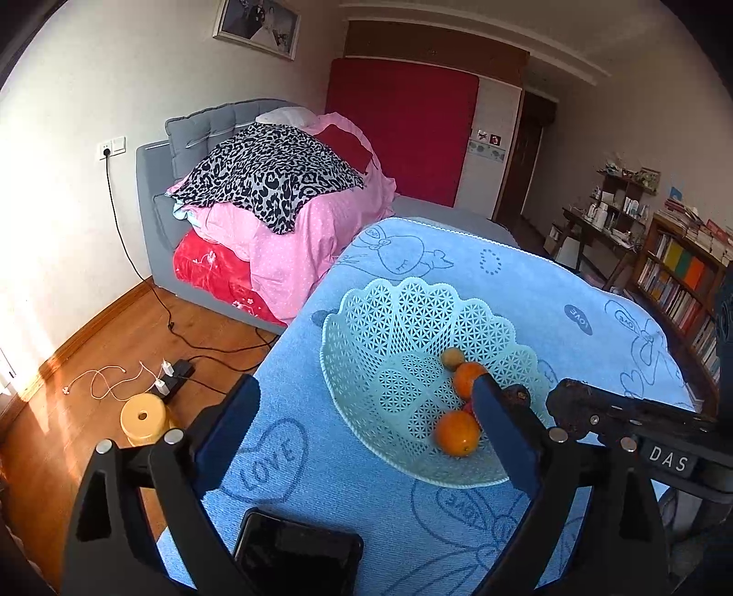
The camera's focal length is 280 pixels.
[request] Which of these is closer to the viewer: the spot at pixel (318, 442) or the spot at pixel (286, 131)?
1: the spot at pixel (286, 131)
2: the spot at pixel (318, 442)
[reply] 2
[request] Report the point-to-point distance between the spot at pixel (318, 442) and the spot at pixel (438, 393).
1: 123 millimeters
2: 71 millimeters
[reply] 1
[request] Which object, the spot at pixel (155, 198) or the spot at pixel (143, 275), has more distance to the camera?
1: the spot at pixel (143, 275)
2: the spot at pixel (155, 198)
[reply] 1
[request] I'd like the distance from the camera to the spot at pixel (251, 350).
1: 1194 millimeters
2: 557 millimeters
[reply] 1
